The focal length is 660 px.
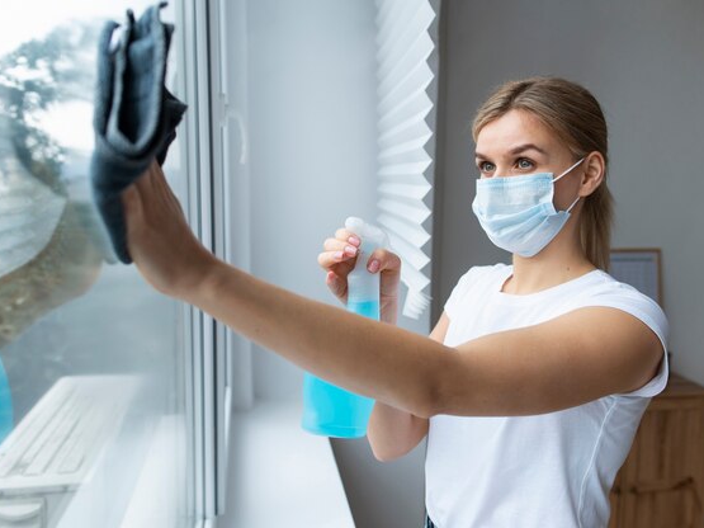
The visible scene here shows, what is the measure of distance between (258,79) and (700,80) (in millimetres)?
1941

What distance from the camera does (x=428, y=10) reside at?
1.55 meters

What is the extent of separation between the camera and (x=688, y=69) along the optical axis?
278 centimetres

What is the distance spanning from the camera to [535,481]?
1017 mm

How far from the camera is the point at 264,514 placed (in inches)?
60.0

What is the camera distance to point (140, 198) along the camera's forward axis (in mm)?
413

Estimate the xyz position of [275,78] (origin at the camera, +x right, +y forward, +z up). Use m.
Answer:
(-0.25, 2.13, 0.60)

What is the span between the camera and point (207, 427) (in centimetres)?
137

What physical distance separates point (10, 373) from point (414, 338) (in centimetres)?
32

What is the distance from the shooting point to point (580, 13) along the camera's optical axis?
8.74 ft

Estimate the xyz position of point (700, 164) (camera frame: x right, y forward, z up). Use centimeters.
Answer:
(153, 285, 44)

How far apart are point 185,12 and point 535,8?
189cm

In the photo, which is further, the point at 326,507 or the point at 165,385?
the point at 326,507

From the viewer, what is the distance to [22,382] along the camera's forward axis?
1.48ft

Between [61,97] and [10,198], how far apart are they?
13 cm

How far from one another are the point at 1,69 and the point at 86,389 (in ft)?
1.05

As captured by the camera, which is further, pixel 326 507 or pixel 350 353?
pixel 326 507

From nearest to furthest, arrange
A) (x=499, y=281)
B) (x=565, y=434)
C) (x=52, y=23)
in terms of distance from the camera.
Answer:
(x=52, y=23) → (x=565, y=434) → (x=499, y=281)

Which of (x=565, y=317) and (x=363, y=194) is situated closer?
(x=565, y=317)

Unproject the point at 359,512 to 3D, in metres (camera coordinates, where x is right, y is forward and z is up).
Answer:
(0.03, 2.30, -0.87)

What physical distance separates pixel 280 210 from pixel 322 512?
1007 millimetres

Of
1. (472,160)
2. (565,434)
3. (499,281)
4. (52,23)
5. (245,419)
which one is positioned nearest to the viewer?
(52,23)

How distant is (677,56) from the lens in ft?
9.06
